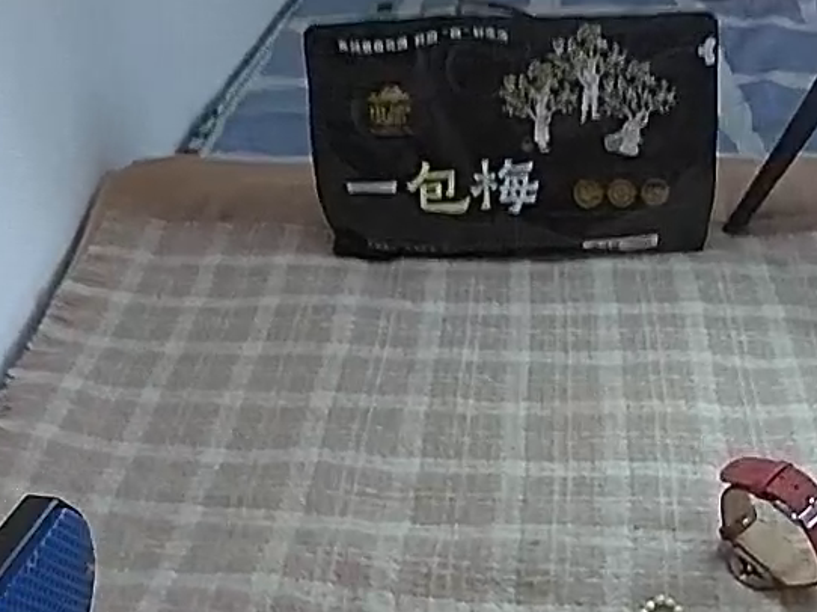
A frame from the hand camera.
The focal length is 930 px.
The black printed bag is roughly 141 millimetres across.
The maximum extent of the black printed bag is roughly 234 millimetres.
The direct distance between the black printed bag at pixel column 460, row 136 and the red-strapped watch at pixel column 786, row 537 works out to 291 millimetres.
